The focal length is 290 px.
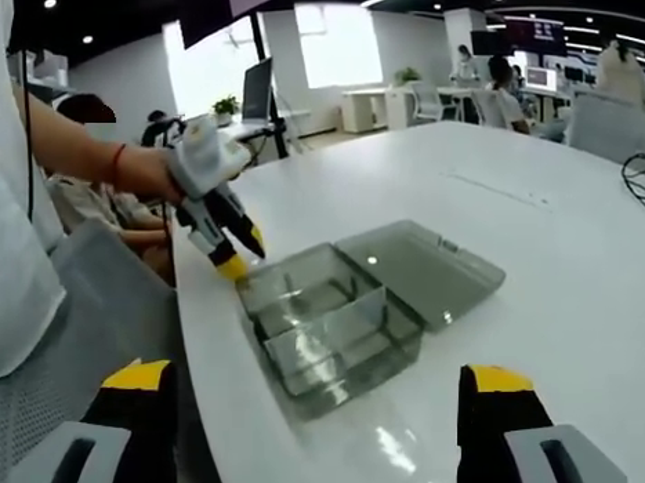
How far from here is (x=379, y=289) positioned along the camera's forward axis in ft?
0.79

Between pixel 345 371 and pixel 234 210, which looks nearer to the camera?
pixel 345 371

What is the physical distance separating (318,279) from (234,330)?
11.2 centimetres

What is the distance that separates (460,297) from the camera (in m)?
0.25

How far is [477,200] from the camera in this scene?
46.0 cm

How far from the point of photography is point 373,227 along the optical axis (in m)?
0.44

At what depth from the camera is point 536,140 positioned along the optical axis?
802mm

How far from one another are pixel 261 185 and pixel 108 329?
54.1cm

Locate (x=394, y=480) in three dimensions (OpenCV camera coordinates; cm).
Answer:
(4.8, 15.8, 14.1)

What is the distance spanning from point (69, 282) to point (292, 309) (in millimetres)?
238

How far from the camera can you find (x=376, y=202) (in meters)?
0.51

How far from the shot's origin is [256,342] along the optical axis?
0.898 ft

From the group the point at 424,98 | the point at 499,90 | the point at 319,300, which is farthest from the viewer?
the point at 424,98

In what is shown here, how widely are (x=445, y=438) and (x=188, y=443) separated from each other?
0.650 ft

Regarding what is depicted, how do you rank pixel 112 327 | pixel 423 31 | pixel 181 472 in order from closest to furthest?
pixel 181 472, pixel 112 327, pixel 423 31

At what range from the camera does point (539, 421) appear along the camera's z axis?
0.06 metres

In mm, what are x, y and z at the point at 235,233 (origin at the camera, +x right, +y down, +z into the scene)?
(-117, -10, 381)

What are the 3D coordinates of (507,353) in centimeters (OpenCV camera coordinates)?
(16.3, 9.9, 20.6)

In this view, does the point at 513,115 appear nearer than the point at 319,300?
No

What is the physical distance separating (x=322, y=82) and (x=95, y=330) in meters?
5.52

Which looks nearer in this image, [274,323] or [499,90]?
[274,323]

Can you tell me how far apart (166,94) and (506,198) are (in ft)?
16.56

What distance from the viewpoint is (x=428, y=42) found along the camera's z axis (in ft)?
16.70
